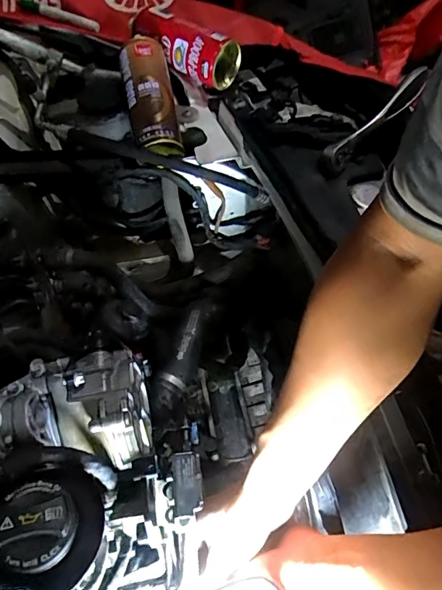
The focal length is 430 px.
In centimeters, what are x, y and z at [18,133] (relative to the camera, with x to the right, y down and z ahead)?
(-30.7, -24.3, 65.2)

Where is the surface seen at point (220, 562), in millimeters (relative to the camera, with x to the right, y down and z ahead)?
(0, 239, 381)

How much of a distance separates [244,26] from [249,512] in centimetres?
72.4

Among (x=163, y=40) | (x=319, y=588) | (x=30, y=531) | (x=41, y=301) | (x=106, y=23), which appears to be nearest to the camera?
(x=30, y=531)

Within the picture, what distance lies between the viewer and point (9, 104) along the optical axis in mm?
676

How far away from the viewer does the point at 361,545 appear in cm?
32.3

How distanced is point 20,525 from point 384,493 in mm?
318

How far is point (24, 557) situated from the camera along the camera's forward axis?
0.271 meters

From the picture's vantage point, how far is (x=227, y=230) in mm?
745

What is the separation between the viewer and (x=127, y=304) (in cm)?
50.7

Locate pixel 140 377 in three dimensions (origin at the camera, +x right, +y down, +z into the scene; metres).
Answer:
(-0.083, 0.086, 0.442)

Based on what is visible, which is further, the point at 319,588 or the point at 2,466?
the point at 319,588

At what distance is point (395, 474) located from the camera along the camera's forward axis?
386 mm

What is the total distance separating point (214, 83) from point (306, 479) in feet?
1.783

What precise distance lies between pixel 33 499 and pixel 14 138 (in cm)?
54.0

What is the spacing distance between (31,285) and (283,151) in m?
0.366

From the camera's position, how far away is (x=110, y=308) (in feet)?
1.591

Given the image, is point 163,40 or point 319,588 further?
point 163,40

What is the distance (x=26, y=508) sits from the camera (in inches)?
11.05

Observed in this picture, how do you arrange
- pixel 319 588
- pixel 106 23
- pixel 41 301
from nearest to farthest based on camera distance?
pixel 319 588, pixel 41 301, pixel 106 23

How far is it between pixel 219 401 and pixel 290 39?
2.275 feet

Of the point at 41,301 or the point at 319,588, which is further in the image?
the point at 41,301

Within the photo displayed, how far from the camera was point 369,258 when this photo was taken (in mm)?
323
